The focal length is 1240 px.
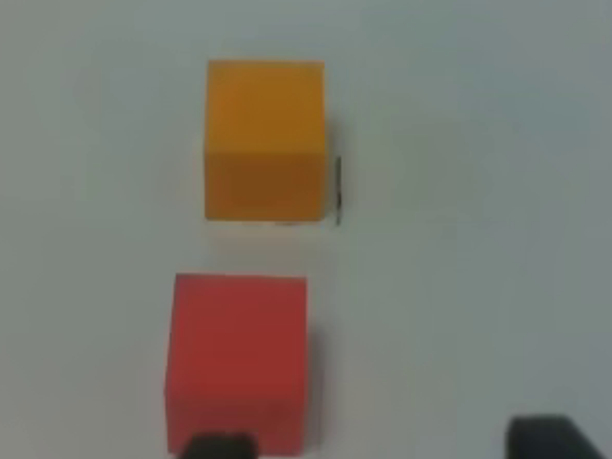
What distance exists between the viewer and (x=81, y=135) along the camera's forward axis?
0.45 metres

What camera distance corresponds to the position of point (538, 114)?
47.0cm

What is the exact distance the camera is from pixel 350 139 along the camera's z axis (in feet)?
1.50

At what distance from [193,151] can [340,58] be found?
73 millimetres

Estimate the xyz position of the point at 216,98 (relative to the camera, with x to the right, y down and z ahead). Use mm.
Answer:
(-30, -44, 417)

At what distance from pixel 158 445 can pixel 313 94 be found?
0.13 meters

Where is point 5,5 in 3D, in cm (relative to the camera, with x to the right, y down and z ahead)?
(-11.9, -8.9, 49.2)

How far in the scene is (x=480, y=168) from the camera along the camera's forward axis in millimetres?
453

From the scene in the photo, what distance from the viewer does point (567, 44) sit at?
1.616ft

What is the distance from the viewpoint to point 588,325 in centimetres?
41.5

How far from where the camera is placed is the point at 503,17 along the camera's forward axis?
50.1cm

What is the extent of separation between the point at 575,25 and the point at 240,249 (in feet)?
0.57

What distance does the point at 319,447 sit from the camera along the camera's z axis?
0.39 m

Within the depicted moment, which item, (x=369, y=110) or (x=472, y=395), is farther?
(x=369, y=110)

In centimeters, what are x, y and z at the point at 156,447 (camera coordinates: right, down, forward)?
(-4.5, 6.6, 38.2)

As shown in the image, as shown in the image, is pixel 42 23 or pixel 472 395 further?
pixel 42 23

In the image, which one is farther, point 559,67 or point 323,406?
point 559,67

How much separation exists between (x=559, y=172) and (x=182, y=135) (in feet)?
0.45

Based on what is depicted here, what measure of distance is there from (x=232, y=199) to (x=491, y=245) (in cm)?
9.1

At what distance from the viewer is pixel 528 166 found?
0.45m

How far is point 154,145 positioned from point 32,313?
0.08 meters
